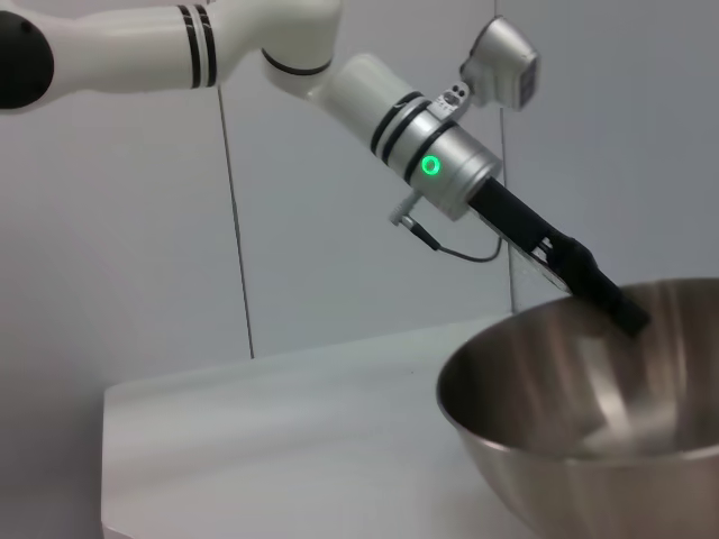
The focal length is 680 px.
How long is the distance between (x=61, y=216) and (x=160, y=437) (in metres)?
0.305

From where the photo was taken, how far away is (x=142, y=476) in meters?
0.575

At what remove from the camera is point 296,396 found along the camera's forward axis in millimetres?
733

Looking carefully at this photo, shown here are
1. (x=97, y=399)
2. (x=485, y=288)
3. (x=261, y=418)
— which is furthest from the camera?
(x=485, y=288)

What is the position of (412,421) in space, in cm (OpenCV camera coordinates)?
(4.2, 13.9, 62.8)

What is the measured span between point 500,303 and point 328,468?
1.735 feet

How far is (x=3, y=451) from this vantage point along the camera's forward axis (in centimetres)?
80.5

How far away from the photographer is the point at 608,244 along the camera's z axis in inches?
34.29

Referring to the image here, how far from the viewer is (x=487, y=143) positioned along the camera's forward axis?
3.175 ft

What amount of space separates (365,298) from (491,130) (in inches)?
11.72

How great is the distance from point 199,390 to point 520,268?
1.596 feet

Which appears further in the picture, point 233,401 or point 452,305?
point 452,305

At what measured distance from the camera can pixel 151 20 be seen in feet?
1.521

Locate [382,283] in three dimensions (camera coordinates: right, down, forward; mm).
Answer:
(21, 17, 944)

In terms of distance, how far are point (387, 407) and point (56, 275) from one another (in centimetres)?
42.3

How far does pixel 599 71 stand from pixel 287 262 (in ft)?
1.489

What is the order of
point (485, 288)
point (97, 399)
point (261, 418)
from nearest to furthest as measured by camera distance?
point (261, 418) < point (97, 399) < point (485, 288)

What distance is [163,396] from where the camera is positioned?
0.783 meters

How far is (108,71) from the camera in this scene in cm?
45.5

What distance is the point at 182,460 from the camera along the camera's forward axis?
59.8 centimetres

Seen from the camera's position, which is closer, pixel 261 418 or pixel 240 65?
pixel 261 418

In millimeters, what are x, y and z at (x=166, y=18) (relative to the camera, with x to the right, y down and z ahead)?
(-137, -173, 468)
